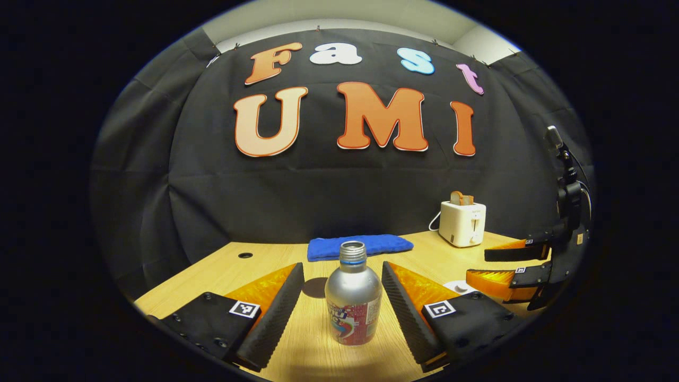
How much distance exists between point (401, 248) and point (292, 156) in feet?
1.553

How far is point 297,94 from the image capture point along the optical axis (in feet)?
1.588

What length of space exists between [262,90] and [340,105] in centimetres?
29.9

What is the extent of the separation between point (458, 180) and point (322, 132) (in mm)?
552

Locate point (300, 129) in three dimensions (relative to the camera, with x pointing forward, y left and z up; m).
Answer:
(0.510, 0.128, 0.239)

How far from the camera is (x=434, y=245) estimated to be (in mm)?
473

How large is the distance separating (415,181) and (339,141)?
0.326 metres

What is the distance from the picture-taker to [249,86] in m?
0.457

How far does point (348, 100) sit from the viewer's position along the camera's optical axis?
0.509 metres

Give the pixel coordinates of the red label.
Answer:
(362, 323)

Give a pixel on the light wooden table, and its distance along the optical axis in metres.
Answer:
[223,270], 0.330 metres

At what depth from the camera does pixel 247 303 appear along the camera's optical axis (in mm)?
71

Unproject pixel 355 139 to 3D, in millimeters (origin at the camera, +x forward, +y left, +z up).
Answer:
(540, -52, 206)

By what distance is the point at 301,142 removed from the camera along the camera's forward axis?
0.520 m

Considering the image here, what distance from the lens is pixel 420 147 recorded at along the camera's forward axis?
1.862ft

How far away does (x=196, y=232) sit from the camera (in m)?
0.503
